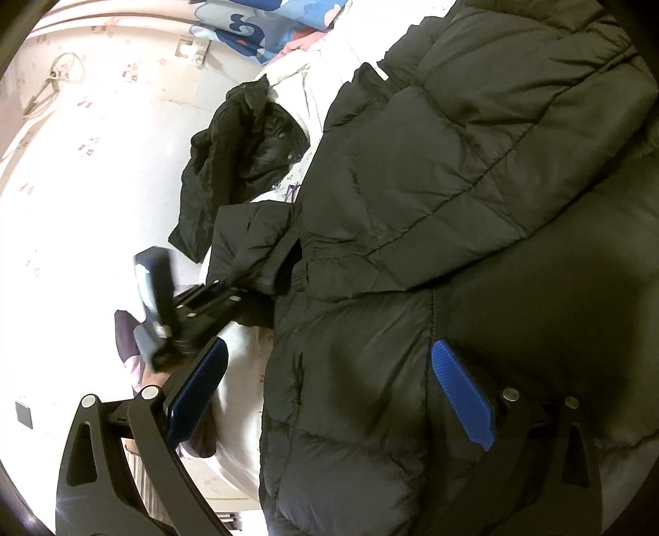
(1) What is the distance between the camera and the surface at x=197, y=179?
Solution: 0.547 m
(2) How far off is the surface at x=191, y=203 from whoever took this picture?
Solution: 0.593 m
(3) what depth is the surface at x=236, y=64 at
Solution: 0.712 m
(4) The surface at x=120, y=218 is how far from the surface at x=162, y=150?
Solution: 0.333 m
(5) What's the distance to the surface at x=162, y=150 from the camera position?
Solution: 0.778 m
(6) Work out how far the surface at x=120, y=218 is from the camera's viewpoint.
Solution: 0.652 m
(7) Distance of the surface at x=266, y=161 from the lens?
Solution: 0.541 m
